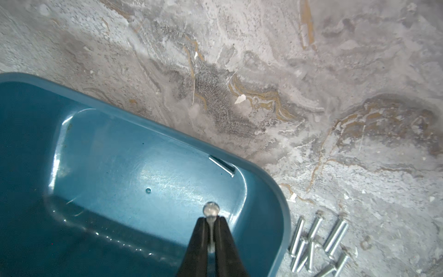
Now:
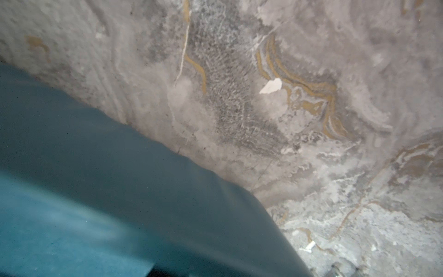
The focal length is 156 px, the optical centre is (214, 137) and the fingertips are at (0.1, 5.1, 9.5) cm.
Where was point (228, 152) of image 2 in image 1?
[224, 138]
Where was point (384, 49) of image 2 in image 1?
[300, 67]
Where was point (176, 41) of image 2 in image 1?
[190, 88]
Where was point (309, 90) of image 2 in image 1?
[262, 97]
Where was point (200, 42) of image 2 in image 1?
[201, 86]
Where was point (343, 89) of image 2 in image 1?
[282, 92]
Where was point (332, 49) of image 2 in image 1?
[269, 74]
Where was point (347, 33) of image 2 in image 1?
[275, 65]
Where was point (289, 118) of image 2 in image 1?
[254, 114]
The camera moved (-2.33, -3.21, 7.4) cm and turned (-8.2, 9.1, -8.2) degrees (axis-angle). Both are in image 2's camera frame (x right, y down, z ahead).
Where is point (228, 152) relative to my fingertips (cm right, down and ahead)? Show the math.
In image 1: (224, 138)
Lens distortion: small
With the camera's turn undone = (224, 138) rotated by (8.2, -9.1, 8.2) degrees = (201, 115)
Disparity in y = 115 - 152 = -37 px
Pixels from centre = 115 - 137 = -22 px
Depth = (focal length · move down - pixels from centre · move ahead) / disparity = (156 · (-3.21) - (-22) · 7.4) / (-37) = (-500.76 - (-162.8)) / (-37) = -337.96 / (-37) = 9.1 cm
Right of the camera = (x - centre x) · depth / focal length = (228 - 214) · 9.1 / 156 = 0.8 cm
Down from the camera = (y - centre y) · depth / focal length = (152 - 137) · 9.1 / 156 = 0.9 cm
Offset = (right, down, depth) - fingertips = (0.8, 0.9, 9.1) - (0.1, 5.1, 9.5) = (0.7, -4.2, -0.4) cm
Between the fingers? no
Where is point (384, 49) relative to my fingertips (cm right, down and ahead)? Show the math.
In image 1: (300, 67)
Lens distortion: small
With the camera's turn undone = (300, 67) rotated by (8.2, -9.1, 8.2) degrees = (285, 57)
Disparity in x = 285 - 384 = -99 px
Pixels from centre = 285 - 214 = 71 px
Depth = (focal length · move right - pixels from centre · move ahead) / disparity = (156 · (-2.33) - 71 · 7.4) / (-99) = (-363.48 - 525.4) / (-99) = -888.88 / (-99) = 9.0 cm
Right of the camera ≈ 9.8 cm
Down from the camera ≈ -4.8 cm
Offset = (right, down, depth) - fingertips = (9.8, -4.8, 9.0) - (0.1, 5.1, 9.5) = (9.7, -9.9, -0.5) cm
Between the fingers? no
